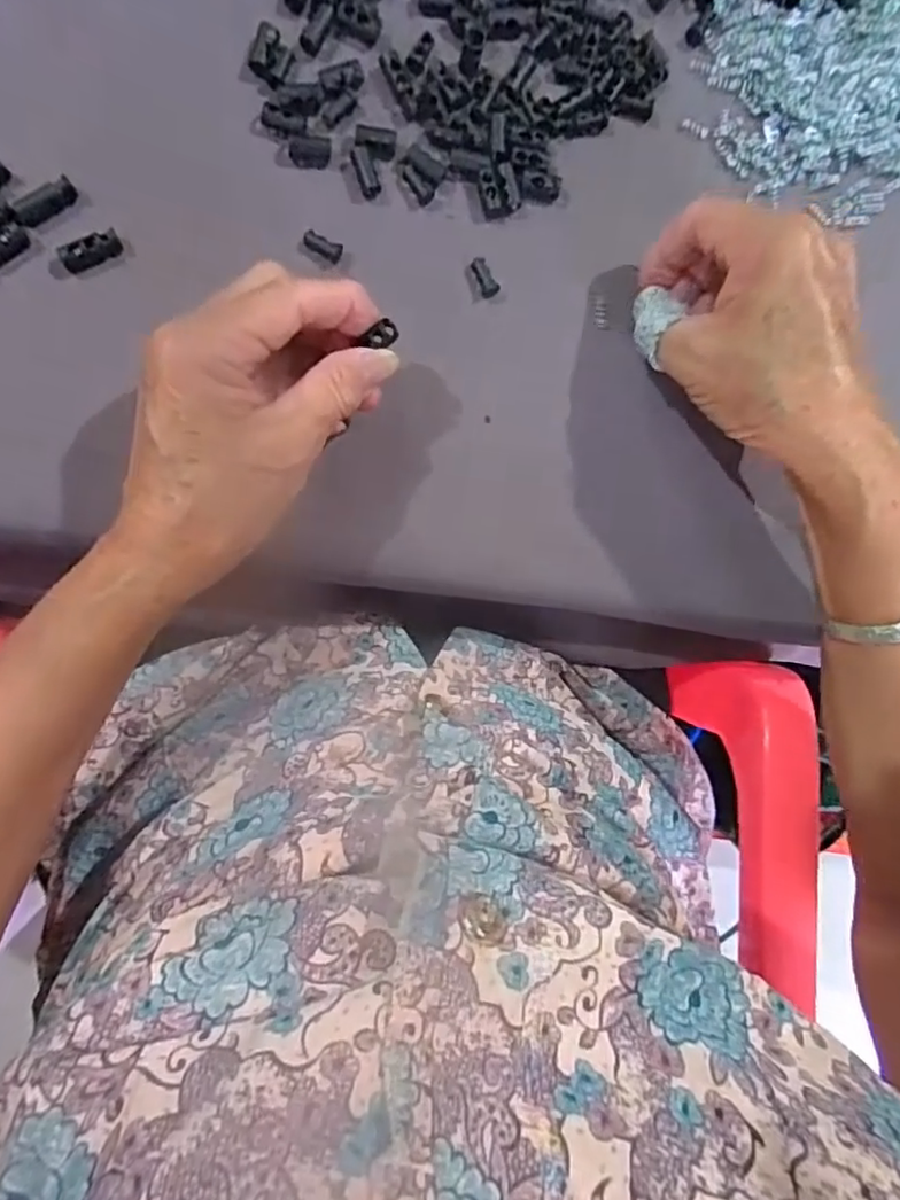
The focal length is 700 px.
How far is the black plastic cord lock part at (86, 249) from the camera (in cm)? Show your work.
Edge pixels: (61, 264), (120, 239)
Physical size ≈ 2.6 cm
Size in pixels = √((120 - 61)² + (264 - 239)²) = 64 px
Distance = focal length · physical size / size in pixels = 700 · 2.6 / 64 = 28.4 cm
